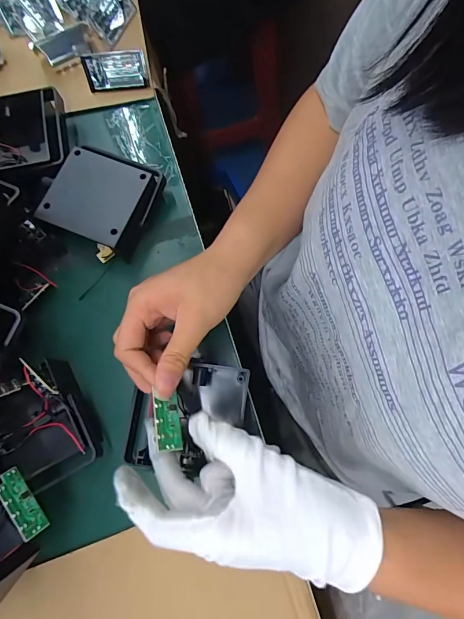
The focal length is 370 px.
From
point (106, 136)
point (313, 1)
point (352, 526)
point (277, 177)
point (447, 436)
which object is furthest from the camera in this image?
point (313, 1)

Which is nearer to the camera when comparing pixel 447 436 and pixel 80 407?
pixel 447 436

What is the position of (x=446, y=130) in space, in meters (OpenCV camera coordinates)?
(0.101, -0.084, 0.171)

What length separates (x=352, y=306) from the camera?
23.1 cm

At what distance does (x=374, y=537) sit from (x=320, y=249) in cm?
17.7

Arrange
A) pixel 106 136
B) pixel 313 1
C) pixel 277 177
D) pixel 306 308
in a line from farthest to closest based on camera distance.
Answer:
pixel 313 1, pixel 106 136, pixel 277 177, pixel 306 308

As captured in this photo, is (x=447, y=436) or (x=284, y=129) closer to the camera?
(x=447, y=436)

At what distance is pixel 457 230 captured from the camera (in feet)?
0.588

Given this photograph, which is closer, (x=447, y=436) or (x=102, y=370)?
(x=447, y=436)

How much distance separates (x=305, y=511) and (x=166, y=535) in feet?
0.258

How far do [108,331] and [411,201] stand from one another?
11.05 inches

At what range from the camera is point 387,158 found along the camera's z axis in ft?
0.671

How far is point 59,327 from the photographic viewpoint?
351mm

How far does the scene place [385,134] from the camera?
20.7 centimetres

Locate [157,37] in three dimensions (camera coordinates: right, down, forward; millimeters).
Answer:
(-159, -576, 774)

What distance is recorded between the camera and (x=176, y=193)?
0.379m

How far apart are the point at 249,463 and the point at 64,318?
229 mm

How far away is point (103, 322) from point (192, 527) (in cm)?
21.1

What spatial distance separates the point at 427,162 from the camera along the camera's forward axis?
0.184 m

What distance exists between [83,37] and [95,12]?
4.1 centimetres

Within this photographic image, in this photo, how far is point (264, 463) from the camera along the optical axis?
0.224 meters

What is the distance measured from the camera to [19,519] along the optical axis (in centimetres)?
25.7

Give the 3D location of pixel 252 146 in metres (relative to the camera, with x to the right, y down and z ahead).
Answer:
(0.063, -0.504, 1.130)
